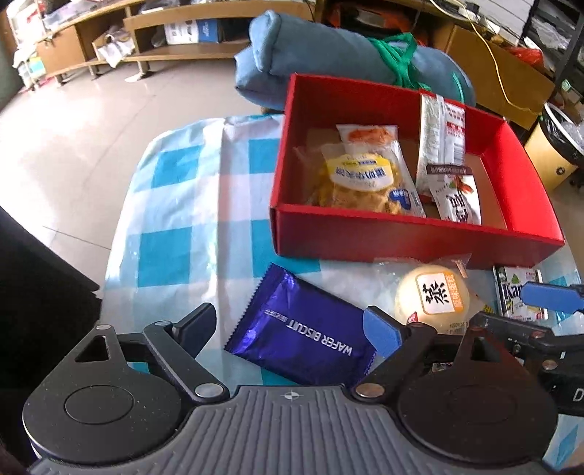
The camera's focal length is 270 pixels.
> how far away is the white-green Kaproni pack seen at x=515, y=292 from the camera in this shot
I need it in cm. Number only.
19.4
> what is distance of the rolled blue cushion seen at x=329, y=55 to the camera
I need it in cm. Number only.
26.7
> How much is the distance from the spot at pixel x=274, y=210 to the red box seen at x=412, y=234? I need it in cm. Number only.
9.7
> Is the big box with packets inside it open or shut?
The box is open at the top.
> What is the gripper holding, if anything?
Nothing that can be seen
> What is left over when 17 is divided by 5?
The remainder is 2.
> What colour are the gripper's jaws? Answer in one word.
Black
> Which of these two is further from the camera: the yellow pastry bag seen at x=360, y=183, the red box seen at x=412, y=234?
yellow pastry bag
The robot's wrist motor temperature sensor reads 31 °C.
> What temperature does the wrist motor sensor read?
31 °C
